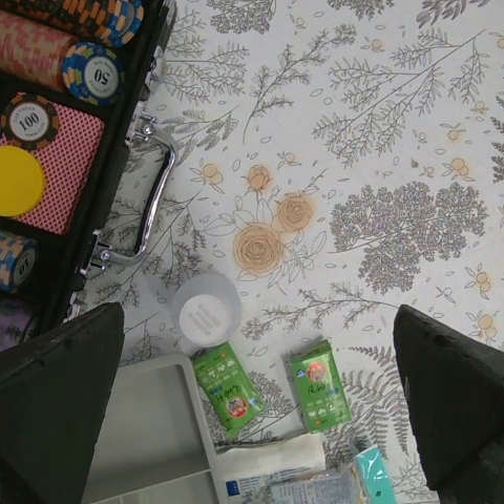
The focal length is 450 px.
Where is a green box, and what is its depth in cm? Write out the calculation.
Position in the image: (326, 410)
Edge pixels: (308, 351), (330, 426)
Apparent size = sqrt((330 - 308)^2 + (426 - 351)^2) = 78 px
Real size: about 6.0 cm
Depth = focal length * real size / apparent size = 450 * 6.0 / 78 = 34.6 cm
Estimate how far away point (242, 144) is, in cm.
35.6
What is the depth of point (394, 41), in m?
0.365
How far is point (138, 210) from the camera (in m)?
0.349
